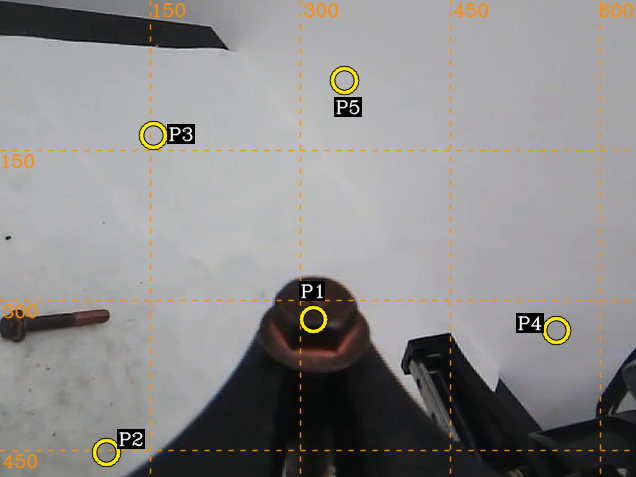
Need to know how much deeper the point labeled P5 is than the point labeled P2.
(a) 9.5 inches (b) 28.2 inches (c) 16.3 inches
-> (c) 16.3 inches
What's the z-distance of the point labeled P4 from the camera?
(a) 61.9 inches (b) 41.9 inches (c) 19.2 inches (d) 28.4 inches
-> (d) 28.4 inches
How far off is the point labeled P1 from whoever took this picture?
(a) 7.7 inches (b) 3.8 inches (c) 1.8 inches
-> (b) 3.8 inches
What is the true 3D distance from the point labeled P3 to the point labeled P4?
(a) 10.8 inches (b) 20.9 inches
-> (b) 20.9 inches
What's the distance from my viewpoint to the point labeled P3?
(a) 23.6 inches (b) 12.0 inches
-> (a) 23.6 inches
